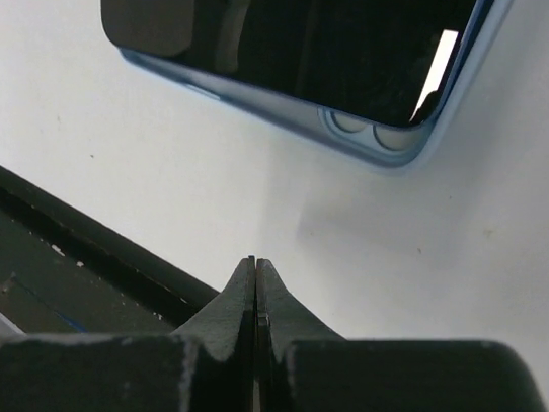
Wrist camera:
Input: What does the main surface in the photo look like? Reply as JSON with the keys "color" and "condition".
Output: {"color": "white", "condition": "a few small specks and marks"}
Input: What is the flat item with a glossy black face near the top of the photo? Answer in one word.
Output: Phone
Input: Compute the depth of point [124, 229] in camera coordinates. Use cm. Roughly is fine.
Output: 24 cm
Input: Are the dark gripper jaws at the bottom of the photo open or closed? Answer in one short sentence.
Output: The gripper jaws are closed, with their tips together.
